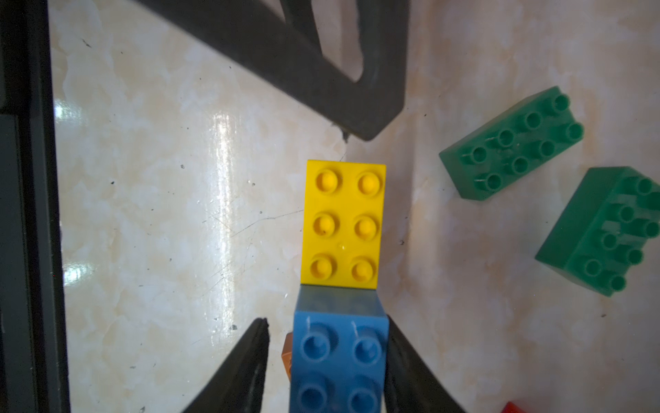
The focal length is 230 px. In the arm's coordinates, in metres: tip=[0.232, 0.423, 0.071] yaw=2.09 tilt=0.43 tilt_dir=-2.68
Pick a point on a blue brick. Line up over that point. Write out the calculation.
Blue brick: at (339, 360)
Going straight down, the gripper lands at: (324, 332)
Gap right in the image ≈ 0.004 m
Gap up in the image ≈ 0.002 m
Image right, in the arm's axes = (cos(yaw), sin(yaw)) = (cos(2.09), sin(2.09)) = (-0.496, 0.868)
Image up, in the arm's axes = (-sin(yaw), cos(yaw)) = (-0.868, -0.496)
Move = gap right * image right + gap up * image up = 0.004 * (-0.496, 0.868) + 0.002 * (-0.868, -0.496) = (-0.004, 0.002) m
Goal = tip + move = (0.232, 0.423) + (-0.004, 0.002) = (0.228, 0.425) m
Length of the move = sqrt((-0.004)^2 + 0.002^2) = 0.004 m
Lined up before the move (within 0.02 m)? 0.004 < 0.02, so yes
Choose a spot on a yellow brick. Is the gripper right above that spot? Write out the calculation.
Yellow brick: at (343, 221)
Going straight down, the gripper lands at: (324, 332)
Gap right in the image ≈ 0.007 m
Gap up in the image ≈ 0.043 m
Image right, in the arm's axes = (cos(yaw), sin(yaw)) = (cos(2.09), sin(2.09)) = (-0.496, 0.868)
Image up, in the arm's axes = (-sin(yaw), cos(yaw)) = (-0.868, -0.496)
Move = gap right * image right + gap up * image up = 0.007 * (-0.496, 0.868) + 0.043 * (-0.868, -0.496) = (-0.041, -0.015) m
Goal = tip + move = (0.232, 0.423) + (-0.041, -0.015) = (0.191, 0.408) m
Length of the move = sqrt((-0.041)^2 + (-0.015)^2) = 0.044 m
Lined up (within 0.02 m)? 0.044 >= 0.02, so no
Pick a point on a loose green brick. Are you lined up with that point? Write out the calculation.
Loose green brick: at (510, 143)
Going straight down, the gripper lands at: (324, 332)
Gap right in the image ≈ 0.100 m
Gap up in the image ≈ 0.079 m
Image right, in the arm's axes = (cos(yaw), sin(yaw)) = (cos(2.09), sin(2.09)) = (-0.496, 0.868)
Image up, in the arm's axes = (-sin(yaw), cos(yaw)) = (-0.868, -0.496)
Move = gap right * image right + gap up * image up = 0.100 * (-0.496, 0.868) + 0.079 * (-0.868, -0.496) = (-0.118, 0.048) m
Goal = tip + move = (0.232, 0.423) + (-0.118, 0.048) = (0.114, 0.471) m
Length of the move = sqrt((-0.118)^2 + 0.048^2) = 0.127 m
Lined up (within 0.02 m)? 0.127 >= 0.02, so no
